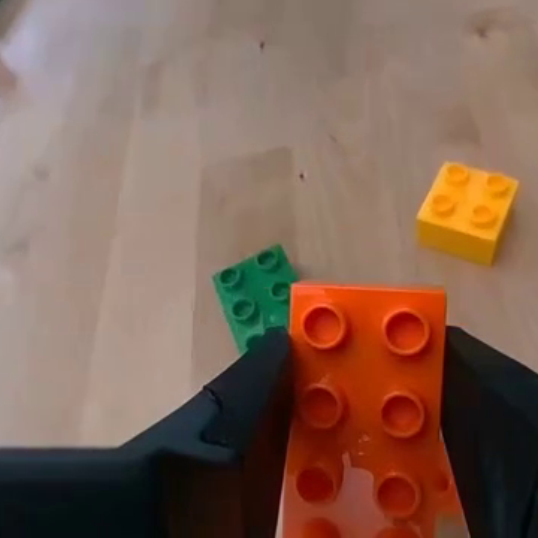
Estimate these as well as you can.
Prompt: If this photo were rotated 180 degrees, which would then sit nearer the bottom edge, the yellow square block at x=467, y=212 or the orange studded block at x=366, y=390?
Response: the yellow square block

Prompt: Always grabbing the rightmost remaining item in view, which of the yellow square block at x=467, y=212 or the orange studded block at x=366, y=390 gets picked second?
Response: the orange studded block

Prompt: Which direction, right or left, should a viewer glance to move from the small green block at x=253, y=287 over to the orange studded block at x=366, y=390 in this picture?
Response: right

